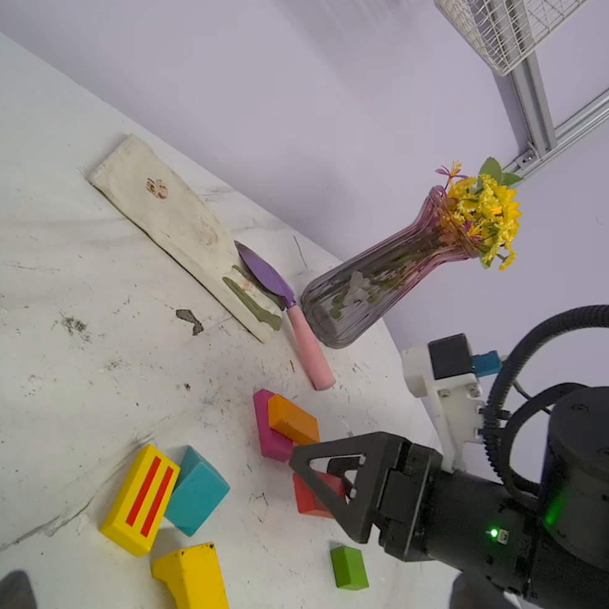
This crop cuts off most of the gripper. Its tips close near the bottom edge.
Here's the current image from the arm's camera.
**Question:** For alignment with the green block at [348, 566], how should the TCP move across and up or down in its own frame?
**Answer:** The in-plane displacement from the gripper axis to the green block at [348, 566] amounts to 9.2 cm right and 22.5 cm down.

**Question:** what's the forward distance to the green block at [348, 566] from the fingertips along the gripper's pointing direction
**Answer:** Around 18.6 cm forward.

